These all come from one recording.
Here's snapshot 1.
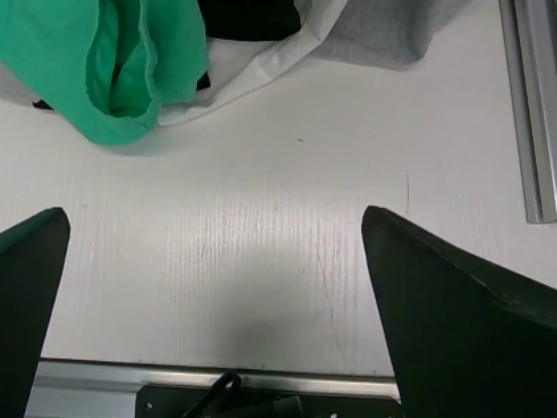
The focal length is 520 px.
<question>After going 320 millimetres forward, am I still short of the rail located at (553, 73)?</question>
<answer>No.</answer>
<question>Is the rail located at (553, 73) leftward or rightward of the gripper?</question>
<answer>right</answer>
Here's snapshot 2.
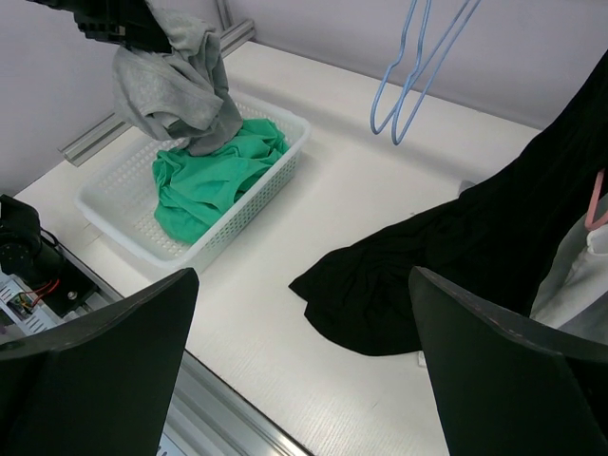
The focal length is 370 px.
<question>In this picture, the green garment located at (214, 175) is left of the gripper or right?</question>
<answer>left</answer>
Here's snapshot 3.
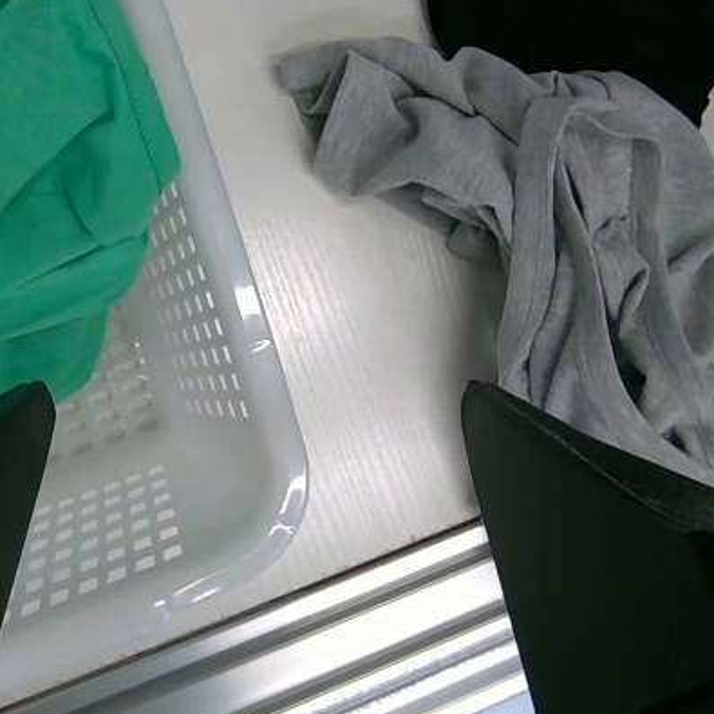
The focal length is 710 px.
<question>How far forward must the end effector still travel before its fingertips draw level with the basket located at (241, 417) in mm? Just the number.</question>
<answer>53</answer>
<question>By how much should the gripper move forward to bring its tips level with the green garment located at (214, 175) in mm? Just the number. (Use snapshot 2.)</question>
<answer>336</answer>
